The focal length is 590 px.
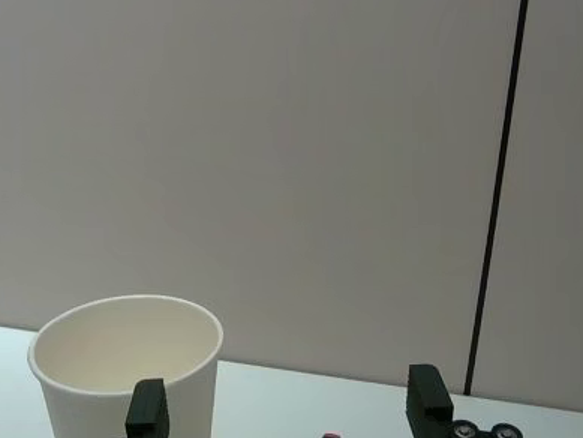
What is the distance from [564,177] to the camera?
1.205ft

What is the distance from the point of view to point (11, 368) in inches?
17.75

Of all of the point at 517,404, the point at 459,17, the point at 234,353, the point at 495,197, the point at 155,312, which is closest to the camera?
the point at 155,312

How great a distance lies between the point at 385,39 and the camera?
36.2 centimetres

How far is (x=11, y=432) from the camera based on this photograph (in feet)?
1.269

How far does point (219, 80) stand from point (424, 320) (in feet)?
0.718

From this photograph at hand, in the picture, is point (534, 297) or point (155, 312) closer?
point (155, 312)

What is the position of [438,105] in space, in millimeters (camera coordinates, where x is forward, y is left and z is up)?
(369, -91, 70)

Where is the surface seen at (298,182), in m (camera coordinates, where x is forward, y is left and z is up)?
(0.406, -0.005, 0.025)

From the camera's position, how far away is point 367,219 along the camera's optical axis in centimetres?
40.4

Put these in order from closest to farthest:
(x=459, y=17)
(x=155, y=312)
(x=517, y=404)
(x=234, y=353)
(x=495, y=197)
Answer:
1. (x=155, y=312)
2. (x=459, y=17)
3. (x=495, y=197)
4. (x=517, y=404)
5. (x=234, y=353)

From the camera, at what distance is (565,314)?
397mm

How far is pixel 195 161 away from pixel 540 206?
0.757ft

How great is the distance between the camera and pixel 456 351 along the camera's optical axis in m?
0.424

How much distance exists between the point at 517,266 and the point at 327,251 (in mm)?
127

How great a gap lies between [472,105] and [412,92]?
0.122ft

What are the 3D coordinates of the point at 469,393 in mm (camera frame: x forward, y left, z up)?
(433, -129, -127)

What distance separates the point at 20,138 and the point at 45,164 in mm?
27

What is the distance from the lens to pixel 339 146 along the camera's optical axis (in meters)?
0.391

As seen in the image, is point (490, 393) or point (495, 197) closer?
point (495, 197)

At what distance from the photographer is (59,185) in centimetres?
44.7

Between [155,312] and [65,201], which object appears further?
[65,201]

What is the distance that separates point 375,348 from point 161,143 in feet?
0.707
